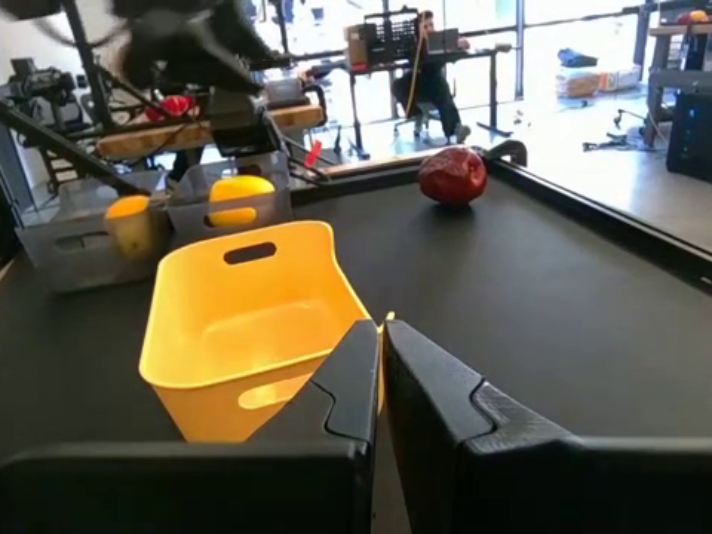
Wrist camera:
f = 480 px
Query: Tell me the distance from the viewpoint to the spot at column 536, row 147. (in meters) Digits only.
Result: 3.91
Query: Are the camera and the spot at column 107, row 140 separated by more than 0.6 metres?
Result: yes
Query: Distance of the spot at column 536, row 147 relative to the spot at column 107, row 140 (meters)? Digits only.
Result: 3.33
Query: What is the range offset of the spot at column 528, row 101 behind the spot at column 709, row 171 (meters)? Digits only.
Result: 1.15
